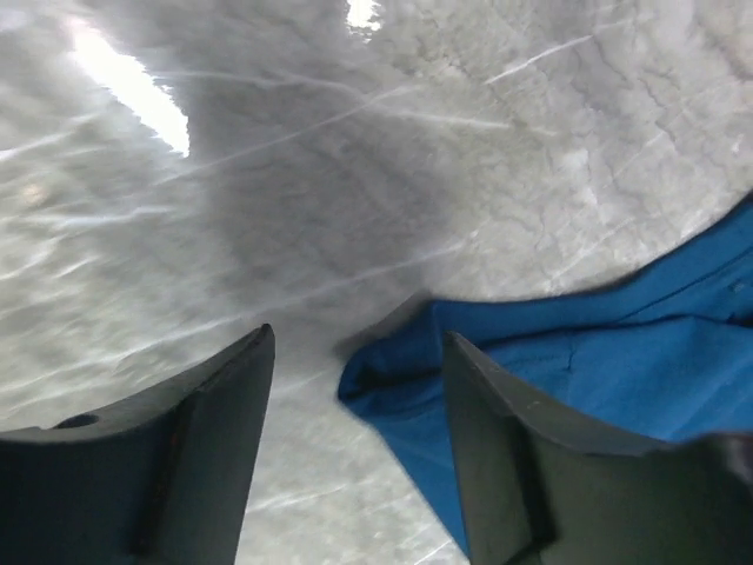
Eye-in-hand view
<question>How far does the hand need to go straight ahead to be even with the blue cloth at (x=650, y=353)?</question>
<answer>0.022 m.</answer>
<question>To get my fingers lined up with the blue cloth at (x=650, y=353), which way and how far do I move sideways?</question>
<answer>0.123 m to the right.</answer>
